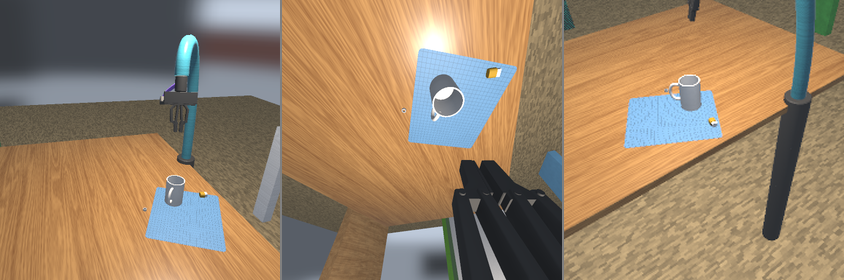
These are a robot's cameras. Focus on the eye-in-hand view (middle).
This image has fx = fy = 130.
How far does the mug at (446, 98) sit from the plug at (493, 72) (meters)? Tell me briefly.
Measured point to point, the plug at (493, 72) and the mug at (446, 98) are 0.126 meters apart.
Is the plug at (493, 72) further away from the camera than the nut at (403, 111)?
No.
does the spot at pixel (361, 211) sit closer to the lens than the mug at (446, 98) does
No.
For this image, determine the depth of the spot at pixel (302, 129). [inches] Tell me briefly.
From the viewpoint of this photo, the spot at pixel (302, 129) is 16.9 inches away.
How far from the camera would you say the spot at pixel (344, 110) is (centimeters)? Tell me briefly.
From the viewpoint of this photo, the spot at pixel (344, 110) is 38.7 centimeters away.
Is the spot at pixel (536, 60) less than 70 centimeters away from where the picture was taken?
No.
